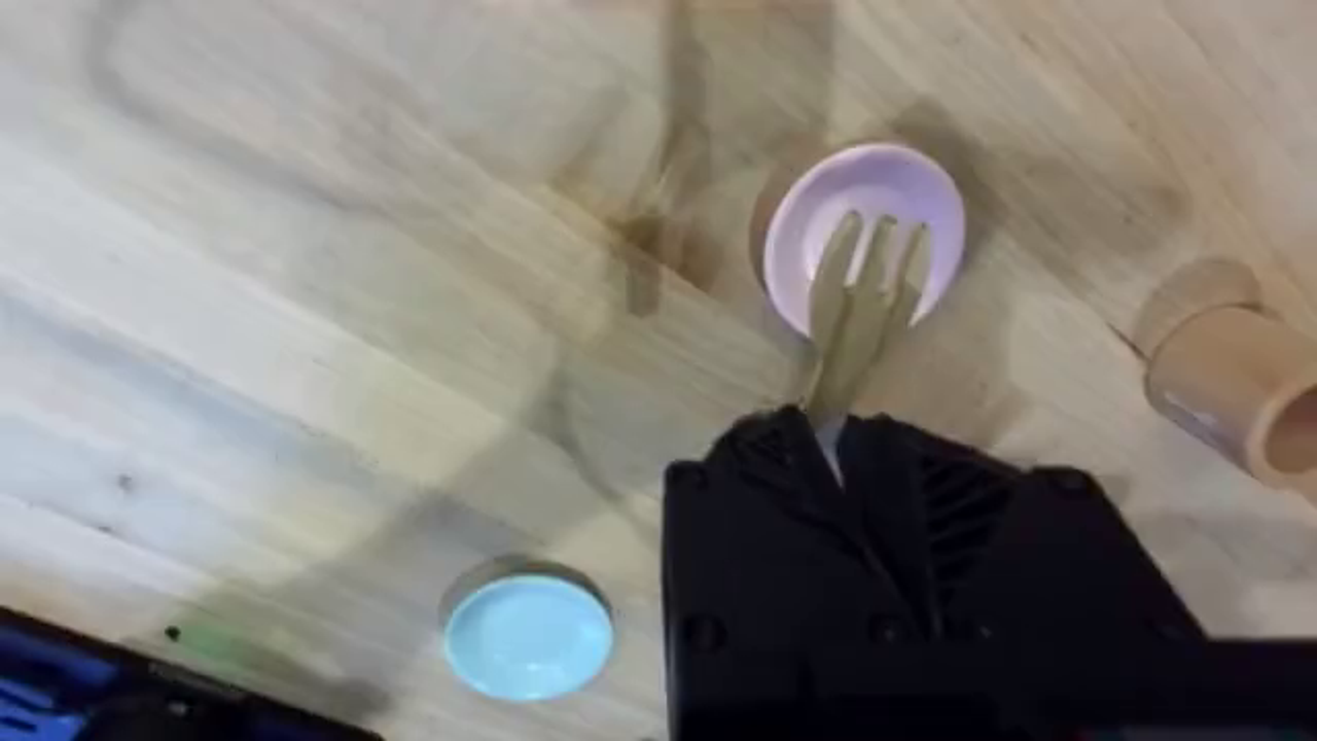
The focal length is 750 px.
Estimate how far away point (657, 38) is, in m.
0.26
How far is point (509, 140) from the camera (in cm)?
26.5
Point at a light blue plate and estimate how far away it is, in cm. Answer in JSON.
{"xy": [527, 637], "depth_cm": 36.5}
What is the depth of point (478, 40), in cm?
24.9
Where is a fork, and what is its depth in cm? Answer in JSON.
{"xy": [861, 309], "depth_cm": 19.6}
